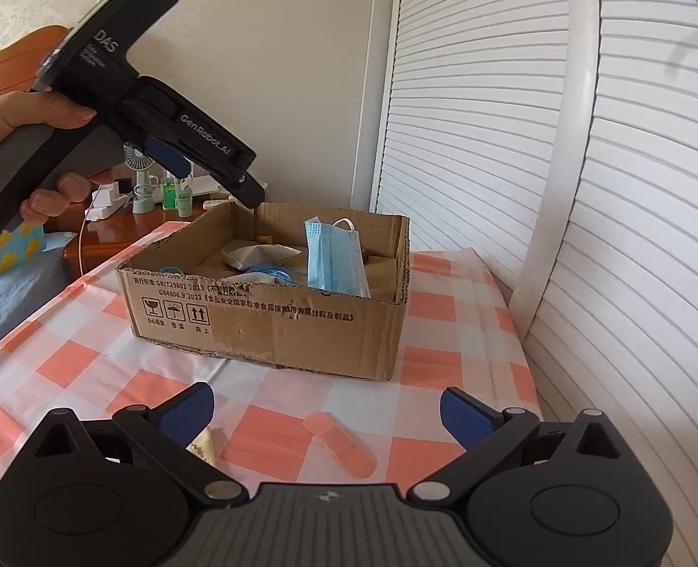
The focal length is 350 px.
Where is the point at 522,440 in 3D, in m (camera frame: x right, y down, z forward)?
(0.042, 0.037, 0.071)

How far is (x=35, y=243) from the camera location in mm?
583

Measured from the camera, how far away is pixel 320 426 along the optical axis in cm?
24.4

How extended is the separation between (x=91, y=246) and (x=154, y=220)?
0.576ft

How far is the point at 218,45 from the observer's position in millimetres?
806

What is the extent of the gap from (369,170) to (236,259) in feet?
2.595

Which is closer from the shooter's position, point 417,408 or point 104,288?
point 417,408

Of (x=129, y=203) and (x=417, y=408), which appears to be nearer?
(x=417, y=408)

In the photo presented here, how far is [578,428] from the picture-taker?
2.76 inches

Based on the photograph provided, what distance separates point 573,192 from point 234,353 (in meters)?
0.388

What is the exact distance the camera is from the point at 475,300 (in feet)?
1.414

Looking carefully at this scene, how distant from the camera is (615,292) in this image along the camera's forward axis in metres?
0.279

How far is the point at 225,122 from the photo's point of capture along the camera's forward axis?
3.049 ft

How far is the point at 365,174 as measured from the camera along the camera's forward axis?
1.098m

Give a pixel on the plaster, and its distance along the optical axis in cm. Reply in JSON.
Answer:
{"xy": [340, 443], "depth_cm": 23.1}

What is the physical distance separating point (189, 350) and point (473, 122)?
0.579 metres

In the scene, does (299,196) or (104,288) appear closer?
(104,288)

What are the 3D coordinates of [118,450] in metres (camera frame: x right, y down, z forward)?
(-0.058, 0.042, 0.068)
